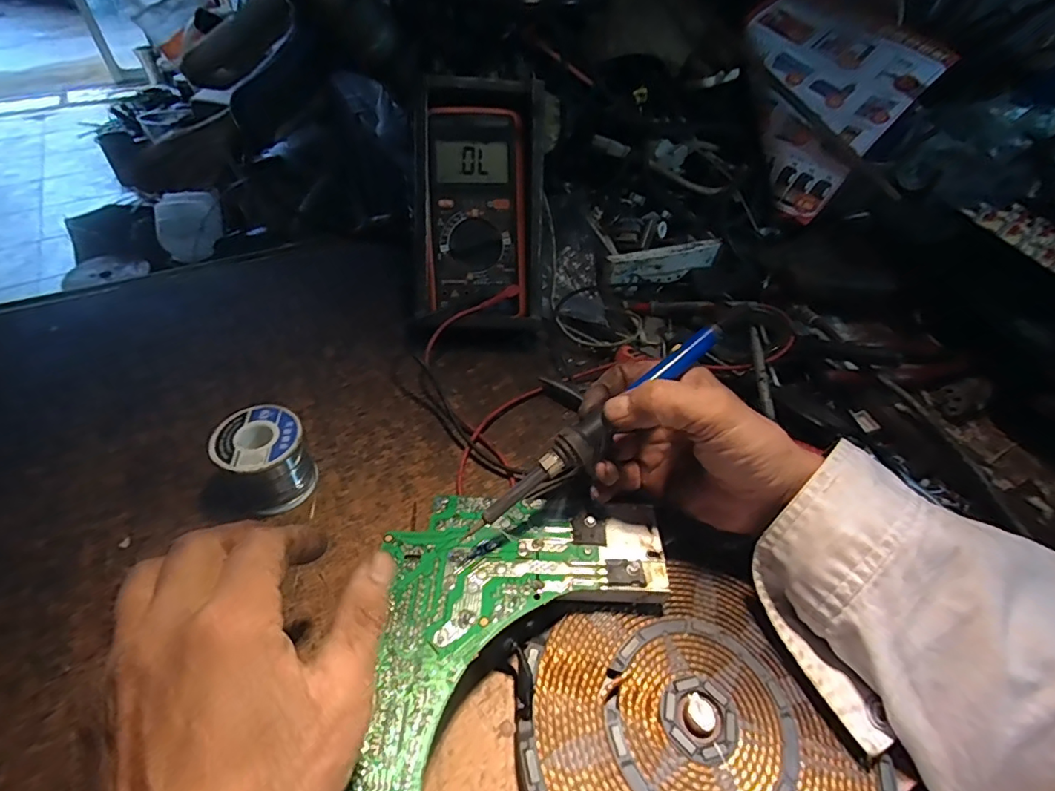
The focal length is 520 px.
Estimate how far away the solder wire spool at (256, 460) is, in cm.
34.1
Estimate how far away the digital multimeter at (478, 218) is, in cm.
44.3
